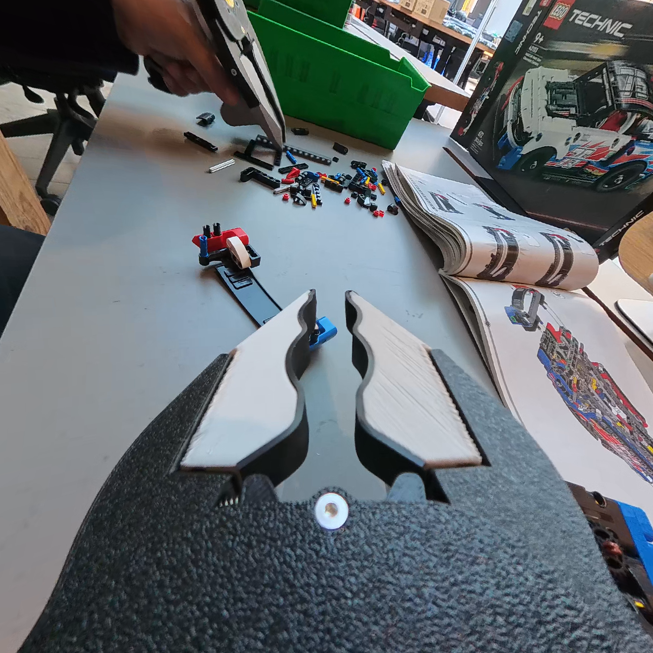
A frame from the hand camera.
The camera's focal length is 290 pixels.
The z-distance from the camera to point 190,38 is 10.8 in.
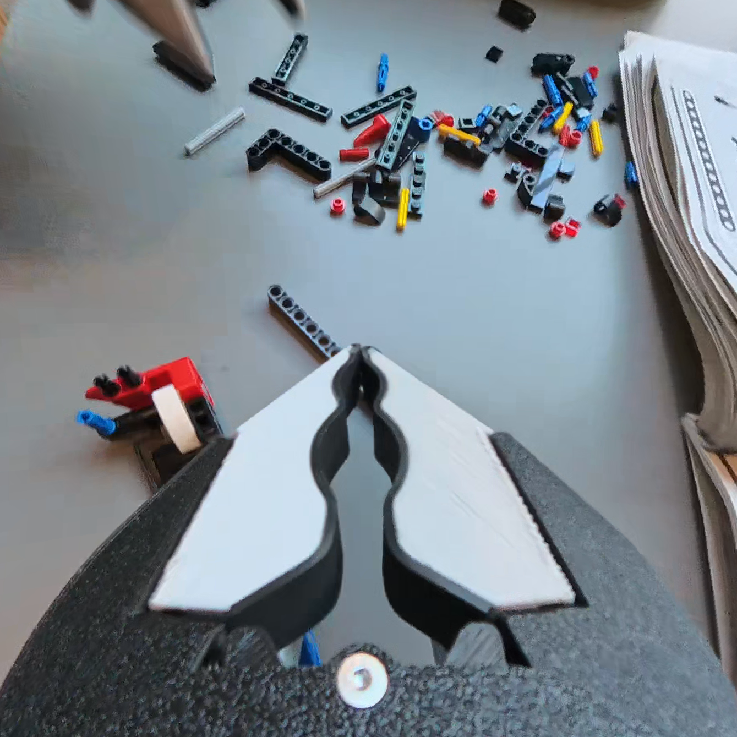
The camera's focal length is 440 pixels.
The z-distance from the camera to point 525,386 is 7.8 in.
